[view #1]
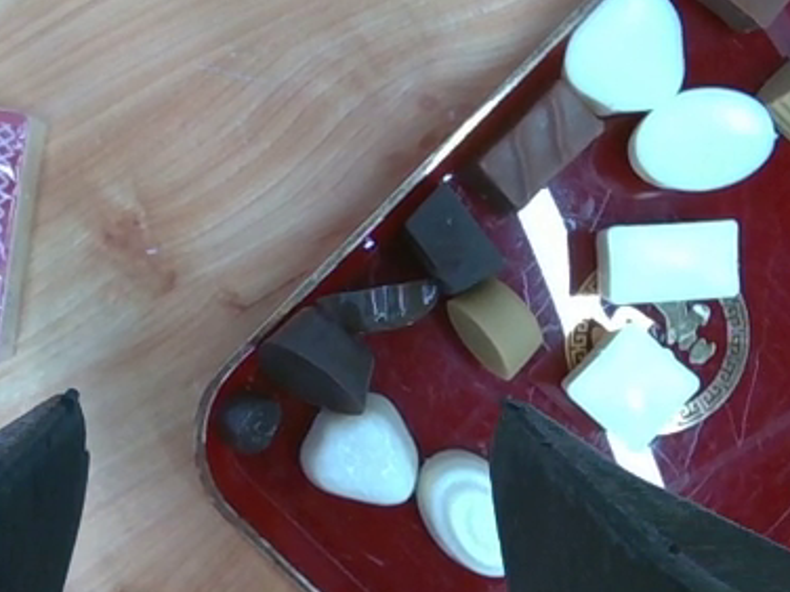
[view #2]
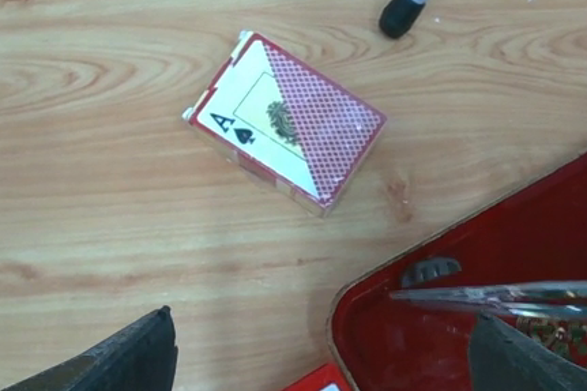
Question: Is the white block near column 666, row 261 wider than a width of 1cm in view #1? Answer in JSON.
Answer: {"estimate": true}

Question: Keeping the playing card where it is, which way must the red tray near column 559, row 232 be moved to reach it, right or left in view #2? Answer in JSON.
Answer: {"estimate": "left"}

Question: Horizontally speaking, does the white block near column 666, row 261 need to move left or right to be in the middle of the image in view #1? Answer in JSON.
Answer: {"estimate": "left"}

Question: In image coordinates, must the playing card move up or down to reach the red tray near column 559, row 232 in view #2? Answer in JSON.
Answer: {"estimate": "down"}

